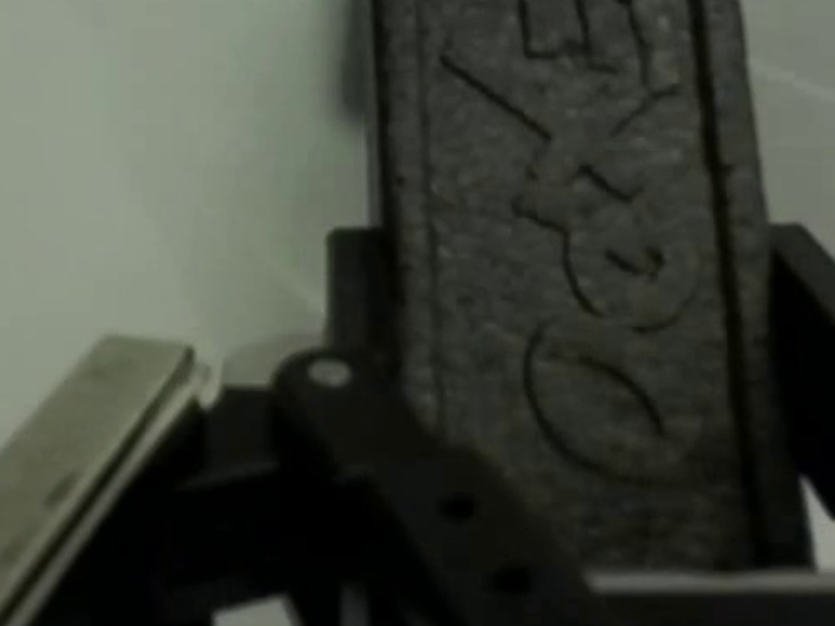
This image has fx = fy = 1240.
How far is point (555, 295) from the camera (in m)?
0.149
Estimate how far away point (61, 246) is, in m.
0.233
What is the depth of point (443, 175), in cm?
15.2
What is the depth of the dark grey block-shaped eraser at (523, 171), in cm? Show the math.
Real size ≈ 4.6 cm
Edges: (377, 189), (755, 143)
Size in pixels = √((755 - 377)² + (189 - 143)²) = 381 px
Distance from the camera = focal length × real size / size in pixels = 1240 × 4.6 / 381 = 15.0 cm
